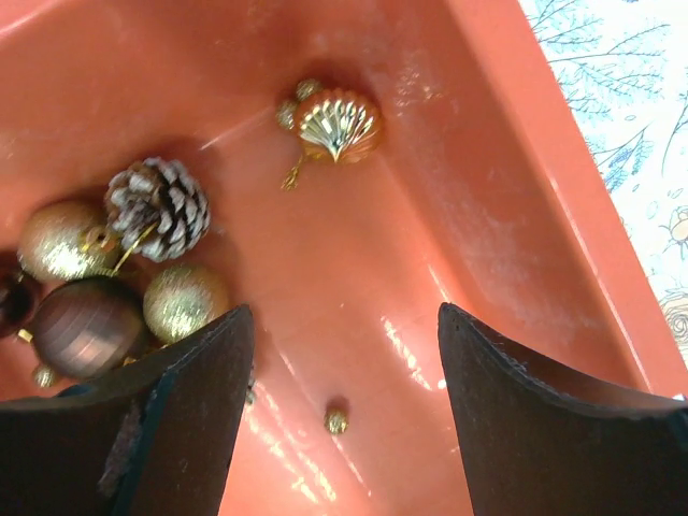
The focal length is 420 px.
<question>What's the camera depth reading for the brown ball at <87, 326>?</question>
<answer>It's about 17 centimeters away.</answer>
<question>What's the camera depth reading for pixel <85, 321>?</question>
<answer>It's about 17 centimeters away.</answer>
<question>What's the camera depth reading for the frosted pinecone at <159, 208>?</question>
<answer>It's about 17 centimeters away.</answer>
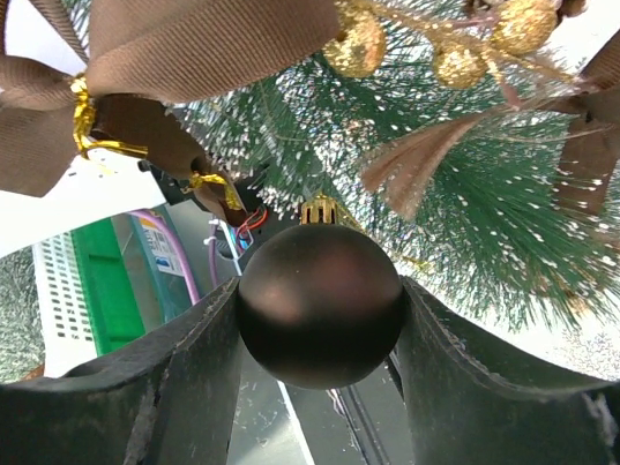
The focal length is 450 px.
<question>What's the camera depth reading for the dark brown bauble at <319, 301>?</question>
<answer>It's about 12 centimeters away.</answer>
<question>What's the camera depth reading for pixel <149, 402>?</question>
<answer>It's about 7 centimeters away.</answer>
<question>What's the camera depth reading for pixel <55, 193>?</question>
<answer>It's about 41 centimeters away.</answer>
